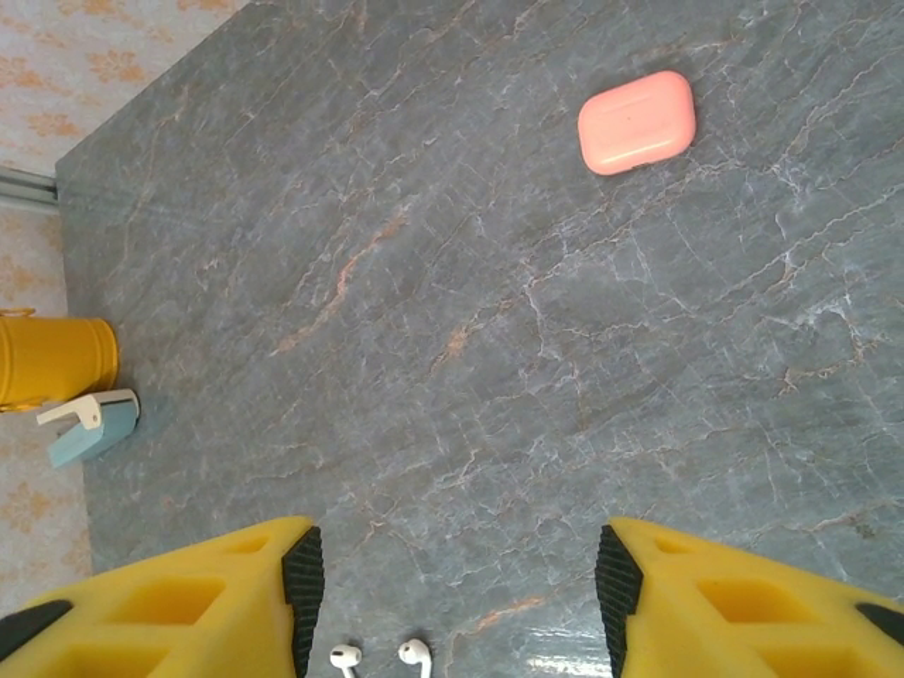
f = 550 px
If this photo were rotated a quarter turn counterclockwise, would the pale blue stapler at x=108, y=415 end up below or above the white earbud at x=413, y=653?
below

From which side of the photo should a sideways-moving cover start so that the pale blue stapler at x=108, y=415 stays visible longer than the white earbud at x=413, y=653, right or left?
right

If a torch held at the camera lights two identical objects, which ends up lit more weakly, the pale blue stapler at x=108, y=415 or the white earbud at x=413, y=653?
the pale blue stapler

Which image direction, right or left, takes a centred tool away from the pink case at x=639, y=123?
left

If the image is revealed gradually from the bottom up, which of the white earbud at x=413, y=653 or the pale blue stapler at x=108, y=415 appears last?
the pale blue stapler

